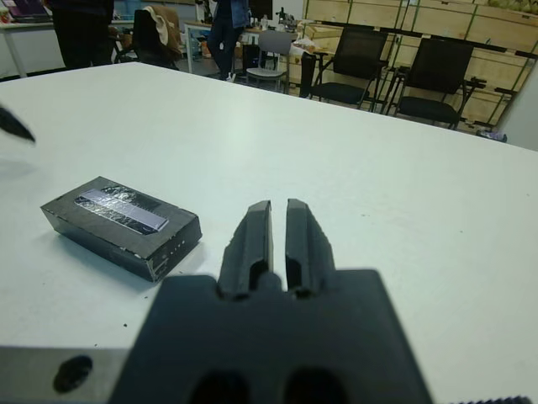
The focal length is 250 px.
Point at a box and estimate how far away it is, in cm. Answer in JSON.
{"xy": [143, 233], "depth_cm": 18.8}
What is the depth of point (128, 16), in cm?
320.4
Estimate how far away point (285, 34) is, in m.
2.670
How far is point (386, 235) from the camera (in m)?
0.255
